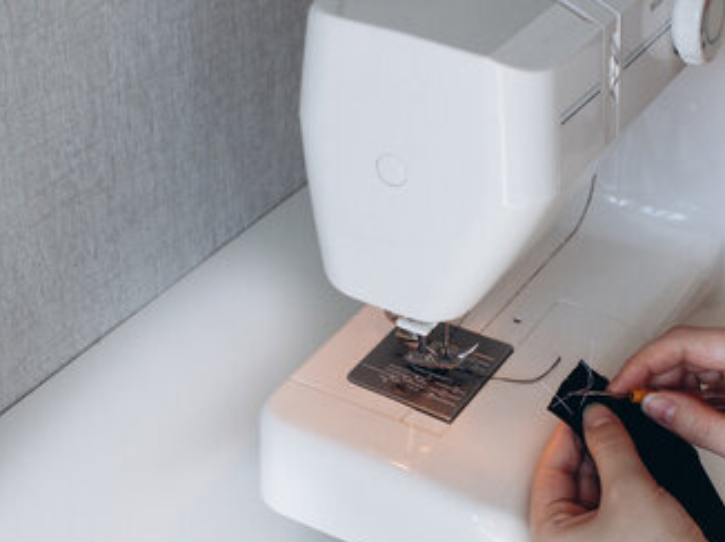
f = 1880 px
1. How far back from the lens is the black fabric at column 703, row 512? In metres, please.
About 1.037 m.
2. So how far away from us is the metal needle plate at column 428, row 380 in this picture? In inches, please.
About 41.6 in.
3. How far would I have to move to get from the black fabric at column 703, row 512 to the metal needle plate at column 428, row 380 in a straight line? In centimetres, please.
About 16.9 cm.
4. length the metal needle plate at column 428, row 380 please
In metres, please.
About 0.087 m.
